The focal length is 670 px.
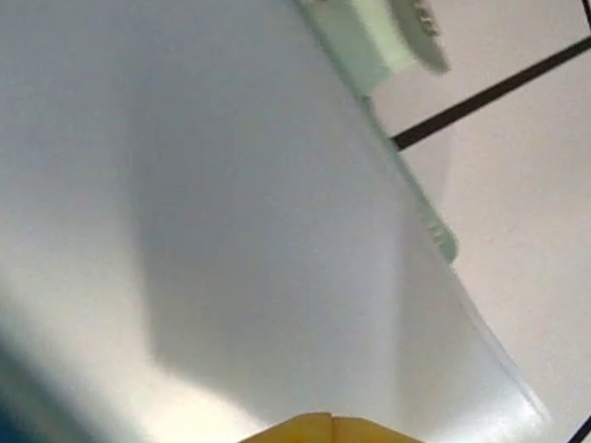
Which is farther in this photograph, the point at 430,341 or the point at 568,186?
the point at 568,186

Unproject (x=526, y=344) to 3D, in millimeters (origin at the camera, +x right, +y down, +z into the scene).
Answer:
(61, 33, 175)

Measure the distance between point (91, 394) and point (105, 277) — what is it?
0.018 m

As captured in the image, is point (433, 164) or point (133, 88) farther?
point (433, 164)

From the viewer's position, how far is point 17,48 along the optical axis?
0.341ft

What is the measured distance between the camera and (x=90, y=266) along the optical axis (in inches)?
4.09

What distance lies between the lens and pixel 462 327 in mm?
150

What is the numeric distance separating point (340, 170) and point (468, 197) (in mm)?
48

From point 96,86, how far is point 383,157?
2.32 inches

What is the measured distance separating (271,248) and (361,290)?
0.022 m

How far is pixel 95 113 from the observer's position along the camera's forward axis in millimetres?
106

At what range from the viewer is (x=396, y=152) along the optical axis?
0.142 metres

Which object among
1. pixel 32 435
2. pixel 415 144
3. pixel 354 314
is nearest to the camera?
pixel 32 435

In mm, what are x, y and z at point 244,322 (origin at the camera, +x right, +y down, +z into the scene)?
(-9, 18, 117)

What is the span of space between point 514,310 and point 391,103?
2.57 inches

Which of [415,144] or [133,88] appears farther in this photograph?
[415,144]

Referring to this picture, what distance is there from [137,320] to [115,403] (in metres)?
0.013

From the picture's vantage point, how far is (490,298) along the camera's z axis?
168 mm

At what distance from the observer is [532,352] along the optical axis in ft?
0.579

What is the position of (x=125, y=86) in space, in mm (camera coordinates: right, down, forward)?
(-28, -22, 109)

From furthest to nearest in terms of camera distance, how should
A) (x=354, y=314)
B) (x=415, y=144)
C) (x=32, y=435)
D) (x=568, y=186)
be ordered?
(x=568, y=186) > (x=415, y=144) > (x=354, y=314) > (x=32, y=435)

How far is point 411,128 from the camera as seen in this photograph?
15.5 cm

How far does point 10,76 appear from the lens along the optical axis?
0.102m
